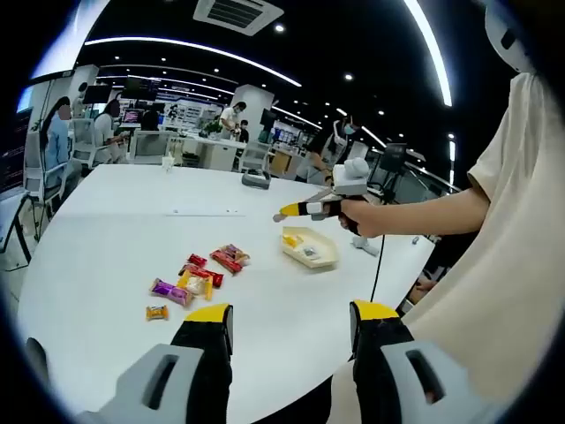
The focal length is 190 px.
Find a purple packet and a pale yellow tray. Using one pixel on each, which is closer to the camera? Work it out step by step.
Purple packet: at (181, 296), depth ≈ 27.3 cm
Pale yellow tray: at (327, 249), depth ≈ 63.6 cm
Depths: 27.3 < 63.6
Answer: purple packet
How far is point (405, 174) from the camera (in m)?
4.97
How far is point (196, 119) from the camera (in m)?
4.85
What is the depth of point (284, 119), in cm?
542.4
